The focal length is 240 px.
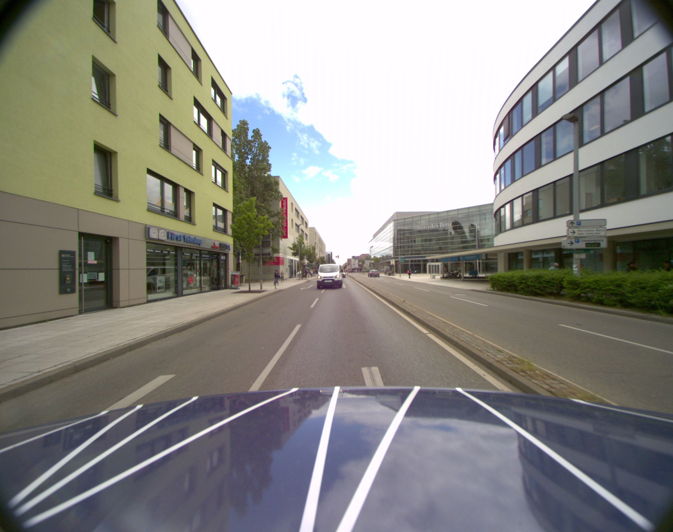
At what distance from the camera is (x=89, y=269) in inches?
387

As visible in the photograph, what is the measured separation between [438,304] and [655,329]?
21.0ft

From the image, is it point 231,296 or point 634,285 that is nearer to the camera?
point 634,285

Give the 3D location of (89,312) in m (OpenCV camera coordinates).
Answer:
(-8.79, 1.54, 8.37)

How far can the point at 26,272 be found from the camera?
647 centimetres

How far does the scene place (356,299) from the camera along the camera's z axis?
13.4 meters

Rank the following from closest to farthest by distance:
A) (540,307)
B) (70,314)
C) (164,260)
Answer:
(70,314) < (540,307) < (164,260)

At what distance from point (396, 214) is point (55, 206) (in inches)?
3058

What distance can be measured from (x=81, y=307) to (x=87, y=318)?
0.45 m

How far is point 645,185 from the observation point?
42.1 feet

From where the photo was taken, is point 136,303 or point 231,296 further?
point 231,296

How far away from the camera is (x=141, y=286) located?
10.2 m

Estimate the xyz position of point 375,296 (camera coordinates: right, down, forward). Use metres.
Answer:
(2.22, 1.61, 13.95)

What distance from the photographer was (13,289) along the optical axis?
6.23 metres

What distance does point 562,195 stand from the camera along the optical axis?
53.8 ft

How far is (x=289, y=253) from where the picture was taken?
131 feet

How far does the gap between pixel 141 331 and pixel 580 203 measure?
21431 millimetres

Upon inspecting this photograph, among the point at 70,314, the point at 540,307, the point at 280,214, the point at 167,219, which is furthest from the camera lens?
the point at 280,214

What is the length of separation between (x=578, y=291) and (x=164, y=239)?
1837 cm

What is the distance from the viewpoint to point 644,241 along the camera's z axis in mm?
9537

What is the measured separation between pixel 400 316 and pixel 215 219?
581 inches

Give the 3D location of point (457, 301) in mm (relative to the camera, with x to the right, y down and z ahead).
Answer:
(6631, 1803, 13071)

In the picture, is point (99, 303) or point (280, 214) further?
point (280, 214)
